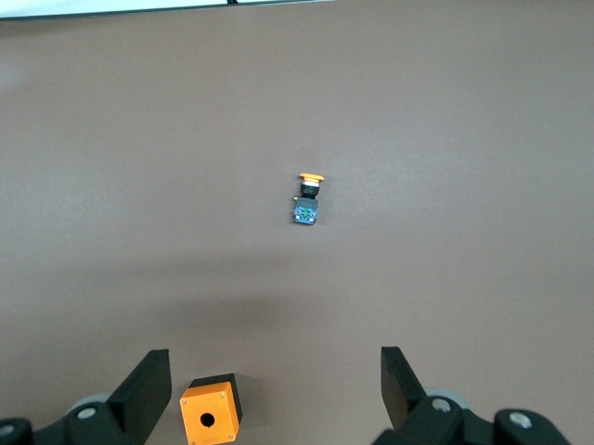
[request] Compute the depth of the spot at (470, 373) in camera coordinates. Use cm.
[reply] That's 58.2 centimetres.
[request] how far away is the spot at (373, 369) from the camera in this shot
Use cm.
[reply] I'd estimate 58.7 centimetres.
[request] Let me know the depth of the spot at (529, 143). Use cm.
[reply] Estimated at 56.3 centimetres.
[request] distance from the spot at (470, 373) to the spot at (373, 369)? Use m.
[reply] Roughly 0.157 metres in a straight line.
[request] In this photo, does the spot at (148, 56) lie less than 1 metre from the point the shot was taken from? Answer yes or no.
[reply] yes
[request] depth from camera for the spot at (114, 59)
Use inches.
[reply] Somewhere near 22.8 inches.
